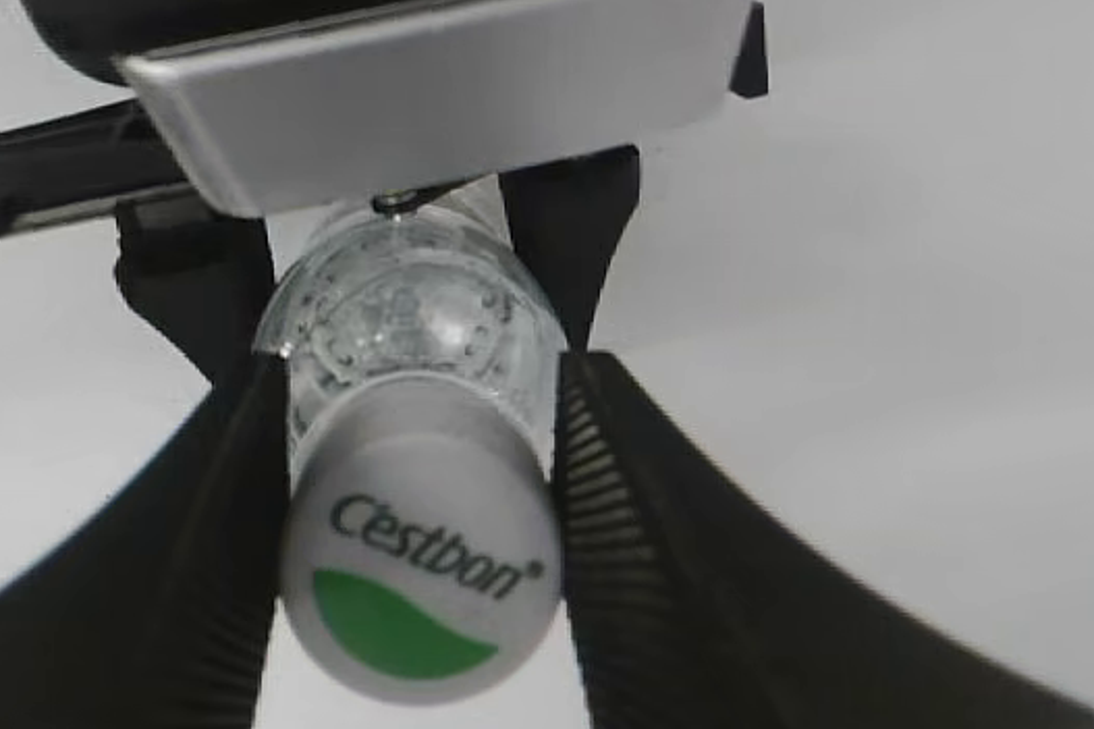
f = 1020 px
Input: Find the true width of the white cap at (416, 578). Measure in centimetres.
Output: 2.9
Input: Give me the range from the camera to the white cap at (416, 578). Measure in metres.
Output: 0.107
